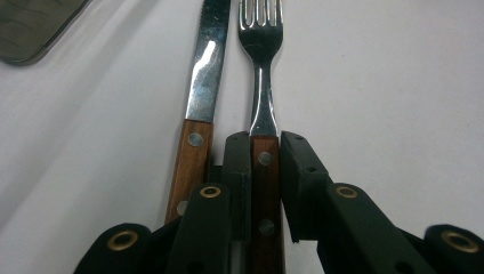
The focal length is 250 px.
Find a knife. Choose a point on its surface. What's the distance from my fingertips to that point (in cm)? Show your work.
Where the fingertips would meet: pixel (263, 153), depth ~ 11.4 cm
Knife: pixel (196, 128), depth ~ 10.4 cm
Ahead = object depth - fingertip depth = 10.4 - 11.4 = -1.0 cm
Right of the fingertips ~ -2.8 cm
Down from the fingertips ~ -1.1 cm
Total distance = sqrt(ahead**2 + right**2 + down**2) = sqrt((-1.0)**2 + (-2.8)**2 + (-1.1)**2) = 3.2 cm
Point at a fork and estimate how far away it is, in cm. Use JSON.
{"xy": [260, 31], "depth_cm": 13.0}
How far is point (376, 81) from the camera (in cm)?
13.5
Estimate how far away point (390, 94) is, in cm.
13.3
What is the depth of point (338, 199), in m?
0.07
